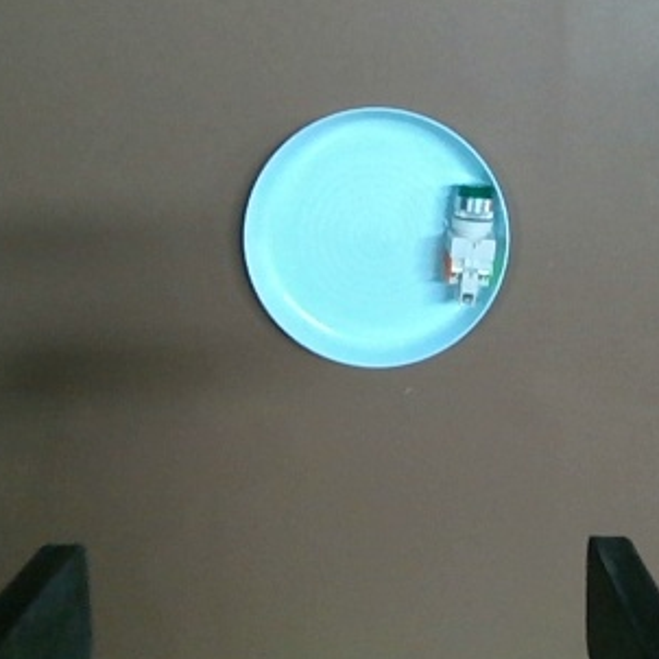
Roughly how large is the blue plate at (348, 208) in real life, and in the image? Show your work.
Physical size ≈ 18.3 cm
Edges: (245, 236), (507, 236)
Apparent size = 507 - 245 = 262 px
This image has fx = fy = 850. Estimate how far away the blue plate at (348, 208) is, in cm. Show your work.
Distance from the camera = focal length × physical size / apparent size = 850 × 18.3 / 262 = 59.4 cm
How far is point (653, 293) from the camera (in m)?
0.616
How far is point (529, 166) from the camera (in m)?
0.596
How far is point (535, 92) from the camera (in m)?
0.585
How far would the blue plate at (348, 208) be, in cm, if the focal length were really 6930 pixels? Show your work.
Distance from the camera = focal length × physical size / apparent size = 6930 × 18.3 / 262 = 484.0 cm
